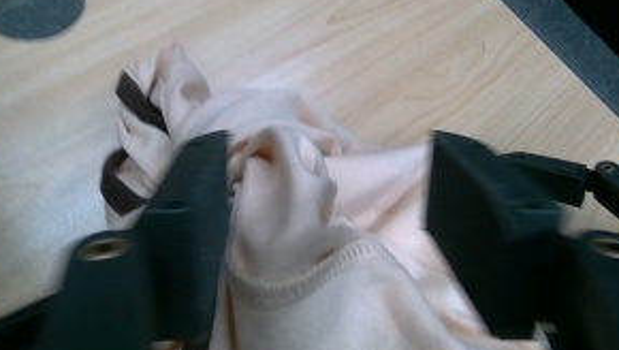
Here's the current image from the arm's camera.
Q: In the actual world, the dark brown trim strip located at 135,101 is how far from point 468,169? Tell me briefly.
A: Straight line: 135 millimetres.
Q: In the actual world, point 598,133 is how far from point 413,287? Tell me briefly.
A: Straight line: 221 millimetres.
Q: In the actual world, point 383,306 is how far from point 526,210? Tell me briefly.
A: Straight line: 71 millimetres.
Q: In the actual world, point 122,161 is how far from point 94,22? Tell me briefly.
A: Straight line: 101 millimetres.
Q: Between point 468,169 and the dark brown trim strip located at 135,101, which is at greater depth? Tell me briefly.
A: Farther: the dark brown trim strip located at 135,101
